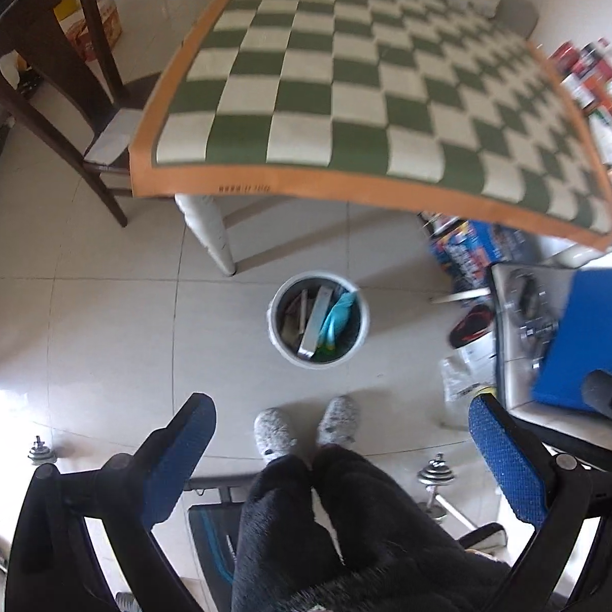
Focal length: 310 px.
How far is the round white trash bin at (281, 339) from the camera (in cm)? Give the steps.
True size ≈ 25.8 cm
Edges: (268, 324), (369, 315)
Size in the image = √((369 − 268)² + (324 − 315)²) = 101 px
Distance = focal length × true size ÷ size in the image = 310 × 25.8 ÷ 101 = 79.2 cm
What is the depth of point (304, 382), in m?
0.999
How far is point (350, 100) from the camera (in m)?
0.361
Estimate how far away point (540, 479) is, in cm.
6.5
